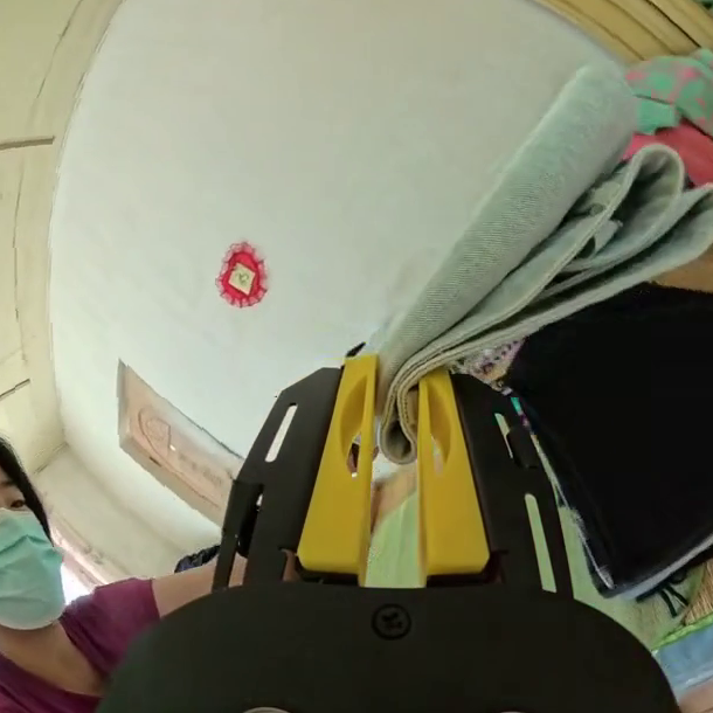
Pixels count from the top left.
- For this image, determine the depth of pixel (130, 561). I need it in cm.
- about 278.1 cm
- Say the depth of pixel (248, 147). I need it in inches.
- about 49.6 in
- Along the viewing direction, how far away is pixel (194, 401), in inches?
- about 78.6 in
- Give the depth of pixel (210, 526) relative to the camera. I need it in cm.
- about 258.8 cm
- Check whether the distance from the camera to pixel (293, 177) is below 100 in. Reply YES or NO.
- YES
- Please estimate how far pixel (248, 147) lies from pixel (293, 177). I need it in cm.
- about 27.4 cm
